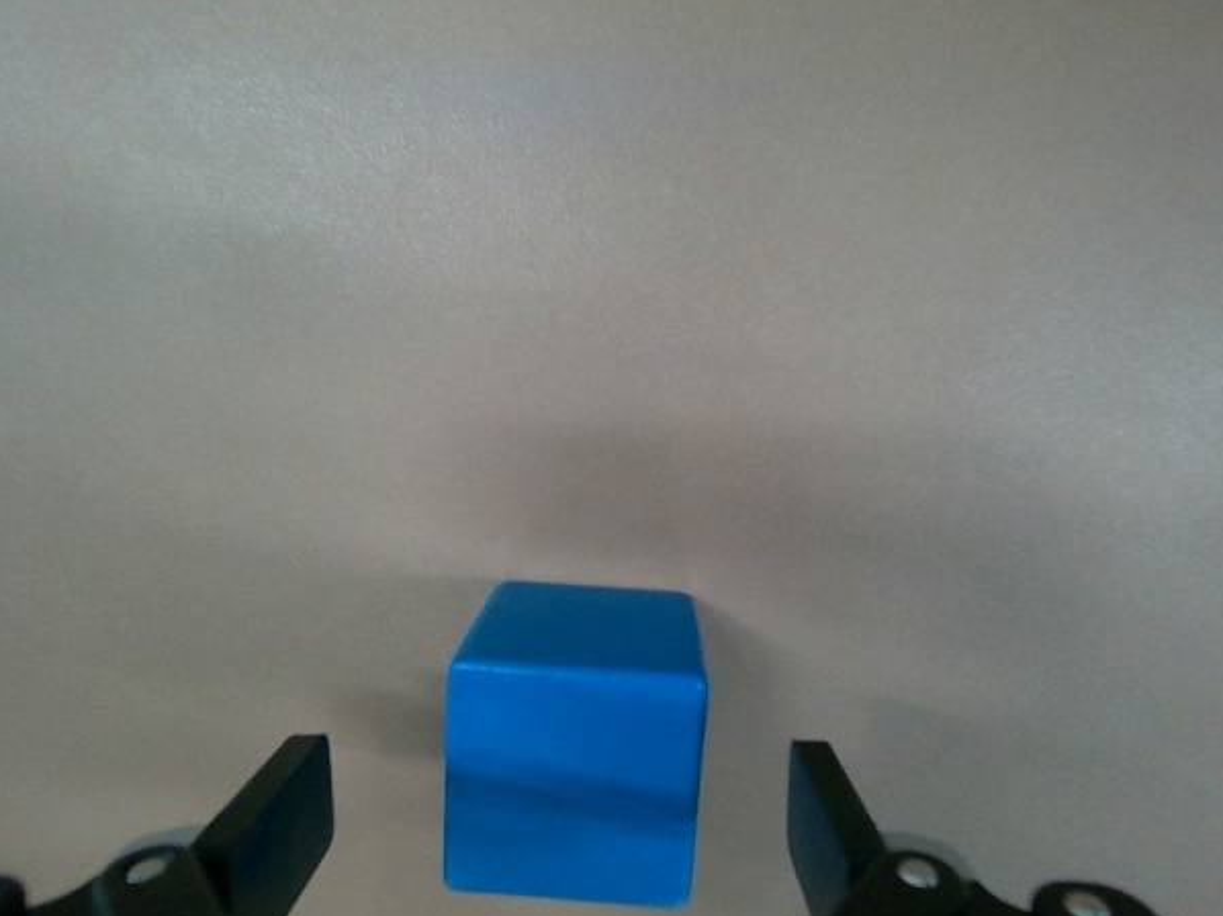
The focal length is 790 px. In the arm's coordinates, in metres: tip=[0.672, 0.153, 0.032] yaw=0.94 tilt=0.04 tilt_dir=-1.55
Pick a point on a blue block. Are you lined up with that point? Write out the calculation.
Blue block: at (577, 683)
Going straight down, the gripper lands at: (568, 761)
Error right in the image ≈ 0.003 m
Error up in the image ≈ 0.025 m
Image right, in the arm's axes = (cos(yaw), sin(yaw)) = (cos(0.94), sin(0.94)) = (0.590, 0.808)
Image up, in the arm's axes = (-sin(yaw), cos(yaw)) = (-0.808, 0.590)
Move = error right · image right + error up · image up = 0.003 · (0.590, 0.808) + 0.025 · (-0.808, 0.590) = (-0.018, 0.017) m
Goal = tip + move = (0.672, 0.153) + (-0.018, 0.017) = (0.654, 0.170) m
Length of the move = √((-0.018)² + 0.017²) = 0.025 m
Lined up (within 0.02 m)? 0.025 ≥ 0.02, so no
